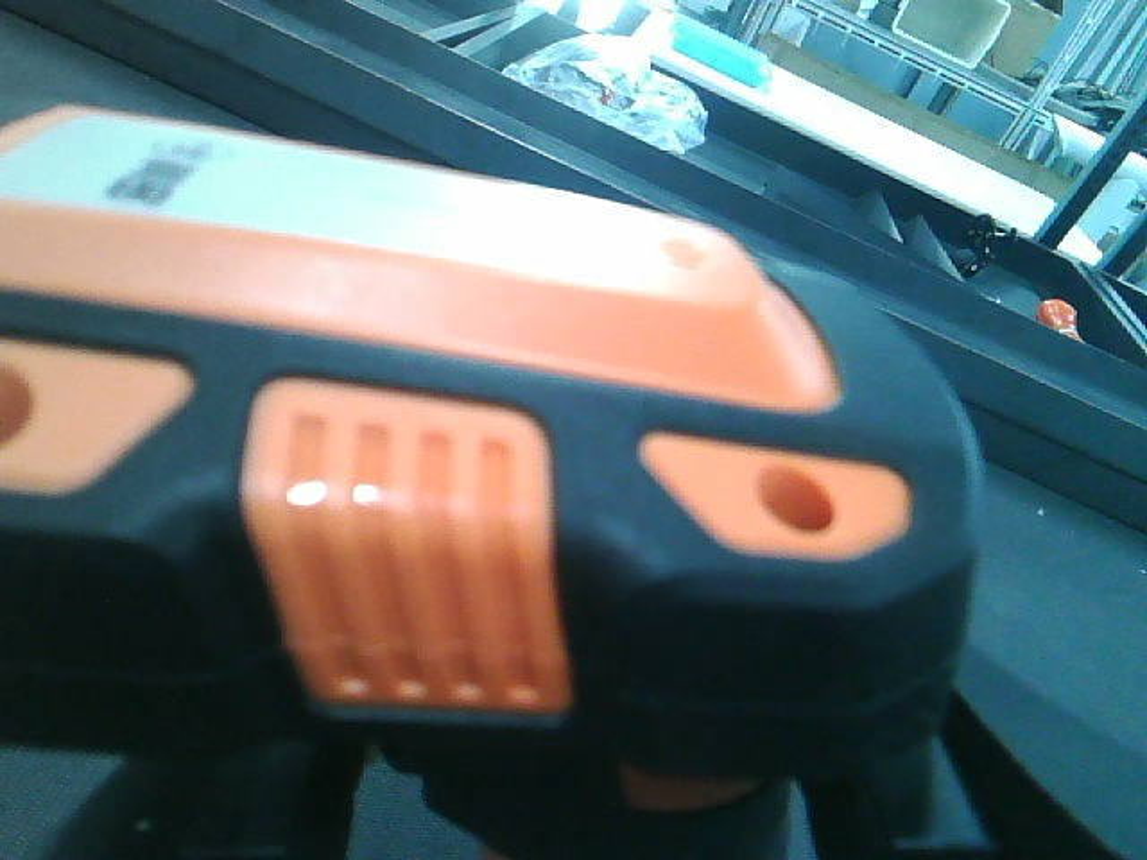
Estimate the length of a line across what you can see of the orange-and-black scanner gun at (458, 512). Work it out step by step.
Real size ≈ 5.4 cm
Endpoints: (412, 769), (518, 186)
Size in pixels = √((518 − 412)² + (769 − 186)²) = 593 px
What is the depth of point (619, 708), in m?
0.075
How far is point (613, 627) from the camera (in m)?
0.070
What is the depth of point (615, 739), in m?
0.076
